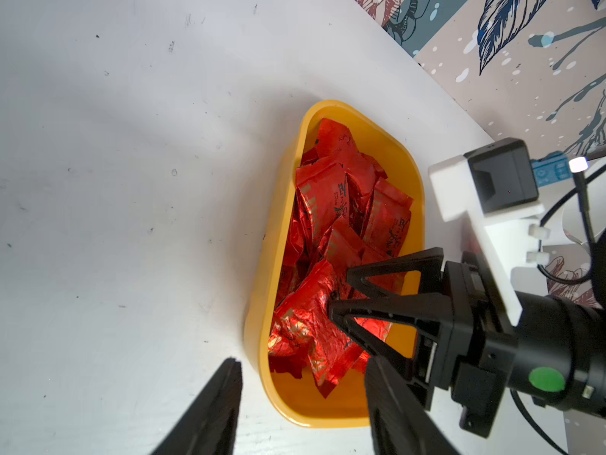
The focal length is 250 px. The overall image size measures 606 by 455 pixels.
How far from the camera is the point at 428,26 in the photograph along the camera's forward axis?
0.442m

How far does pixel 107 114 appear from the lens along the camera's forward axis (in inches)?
7.51

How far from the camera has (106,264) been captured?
0.176 m

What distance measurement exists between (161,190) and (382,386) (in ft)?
0.645

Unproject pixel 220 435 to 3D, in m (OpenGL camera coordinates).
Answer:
(-0.025, -0.058, -0.077)

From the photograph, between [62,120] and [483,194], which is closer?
[483,194]

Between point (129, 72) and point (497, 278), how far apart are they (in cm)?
29.0

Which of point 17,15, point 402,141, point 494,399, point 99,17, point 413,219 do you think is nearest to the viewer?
point 494,399

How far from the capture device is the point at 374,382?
0.088 metres

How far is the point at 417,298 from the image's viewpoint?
154 mm

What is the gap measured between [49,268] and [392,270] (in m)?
0.228

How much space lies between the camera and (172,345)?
18.9cm

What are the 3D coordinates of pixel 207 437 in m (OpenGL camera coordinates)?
(-0.024, -0.049, -0.065)

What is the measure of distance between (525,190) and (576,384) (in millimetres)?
94

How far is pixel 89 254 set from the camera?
0.566ft

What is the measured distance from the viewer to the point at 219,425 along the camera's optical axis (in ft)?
0.240

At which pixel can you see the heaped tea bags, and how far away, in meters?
(324, 185), 0.202 meters

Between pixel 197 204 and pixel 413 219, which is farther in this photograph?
pixel 413 219
